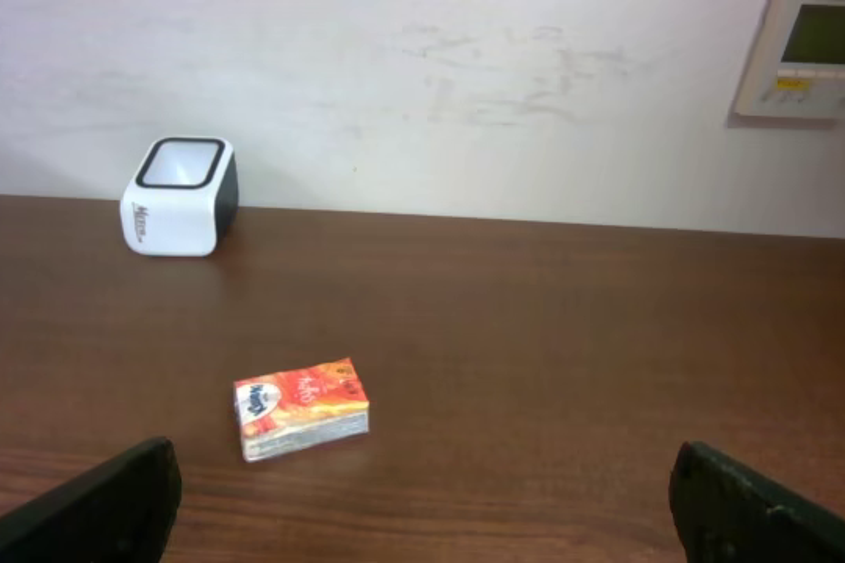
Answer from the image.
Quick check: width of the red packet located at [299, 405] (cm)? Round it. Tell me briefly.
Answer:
In reality, the red packet located at [299, 405] is 5 cm wide.
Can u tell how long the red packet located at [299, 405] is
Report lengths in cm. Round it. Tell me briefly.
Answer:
In real life, the red packet located at [299, 405] is about 7 cm long.
